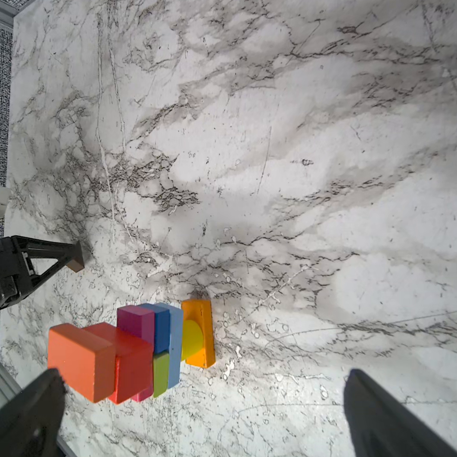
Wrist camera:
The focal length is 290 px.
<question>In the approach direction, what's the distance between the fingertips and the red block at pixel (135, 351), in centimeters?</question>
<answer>7.6</answer>
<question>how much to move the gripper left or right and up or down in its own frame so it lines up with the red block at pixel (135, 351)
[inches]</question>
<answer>1.8 to the left and 2.9 down</answer>
